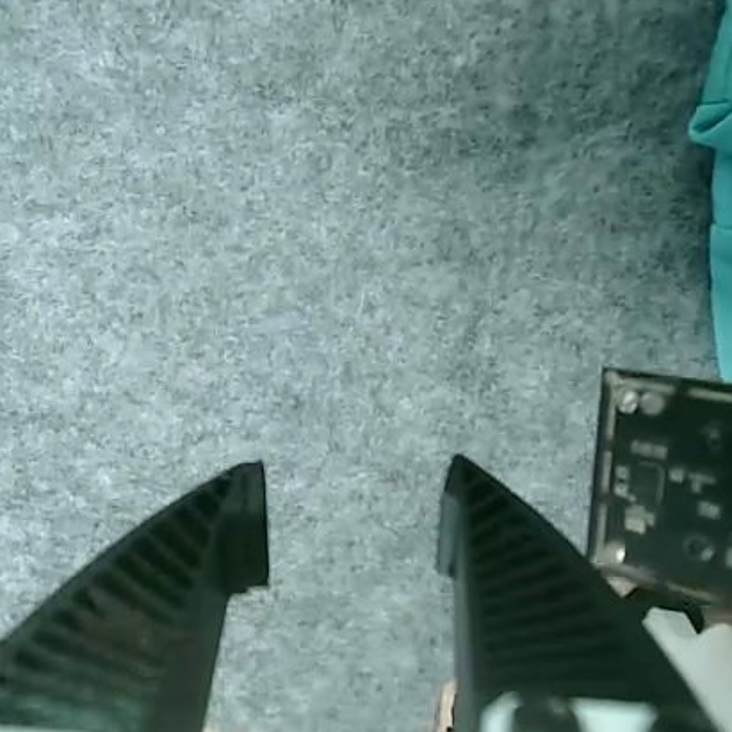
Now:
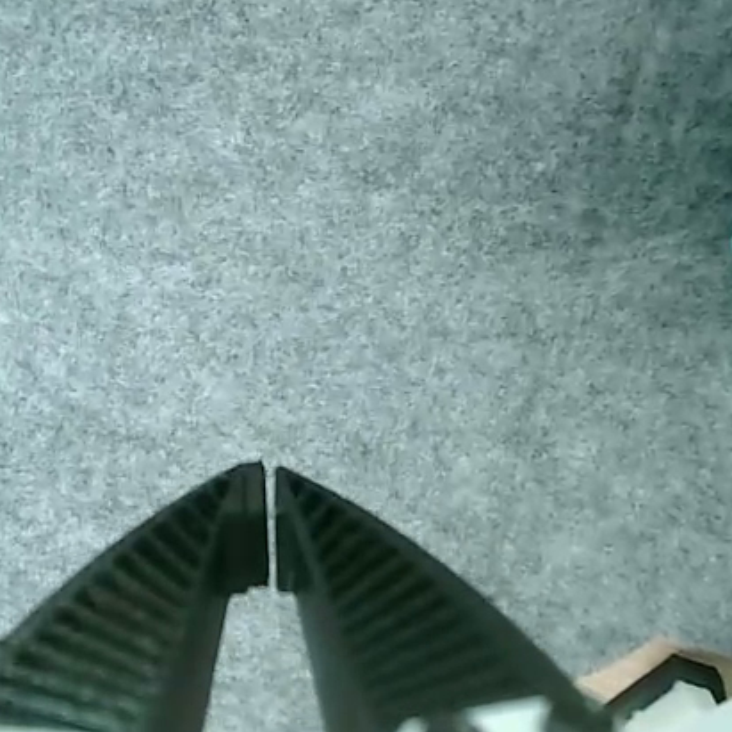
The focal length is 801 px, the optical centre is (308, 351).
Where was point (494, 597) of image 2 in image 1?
hidden
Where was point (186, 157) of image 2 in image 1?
[49, 88]
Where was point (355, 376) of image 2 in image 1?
[276, 323]
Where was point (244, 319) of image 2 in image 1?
[144, 272]
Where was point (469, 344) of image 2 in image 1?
[399, 274]
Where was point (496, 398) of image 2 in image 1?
[434, 330]
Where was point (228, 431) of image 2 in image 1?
[144, 399]
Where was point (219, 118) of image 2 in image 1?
[82, 37]
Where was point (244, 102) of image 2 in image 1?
[109, 14]
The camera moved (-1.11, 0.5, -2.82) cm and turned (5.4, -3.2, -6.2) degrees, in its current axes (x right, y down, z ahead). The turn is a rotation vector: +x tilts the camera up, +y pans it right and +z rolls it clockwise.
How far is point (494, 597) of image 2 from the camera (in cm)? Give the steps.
Match in image 1: hidden, so can't triangulate
Estimated depth ~ 25.3 cm
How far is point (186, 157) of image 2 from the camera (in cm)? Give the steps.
Match in image 1: (49, 88)
Lens distortion: small
Corrected for the turn = (49, 88) rotated by (-5.4, 3.2, 6.2) degrees = (128, 150)
Parallax in x = 128 - 186 = -58 px
Pixels from centre = 128 - 308 = -180 px
Depth = (focal length * move right - pixels from centre * move ahead) / parallax = (801 * (-1.11) - (-180) * (-2.82)) / (-58) = (-889.11 - 507.6) / (-58) = -1396.71 / (-58) = 24.1 cm
